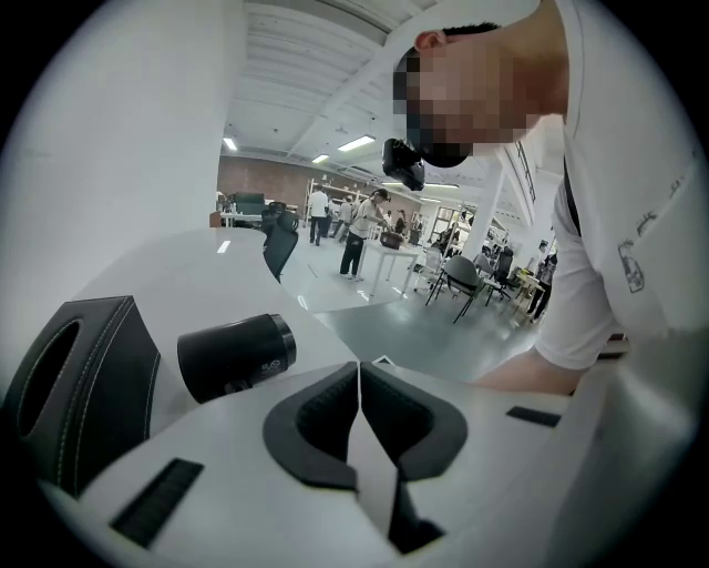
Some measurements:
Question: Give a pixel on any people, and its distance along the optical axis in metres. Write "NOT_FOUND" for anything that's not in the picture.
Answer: column 361, row 226, 2.59 m

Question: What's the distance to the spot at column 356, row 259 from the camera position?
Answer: I'd estimate 2.87 m.

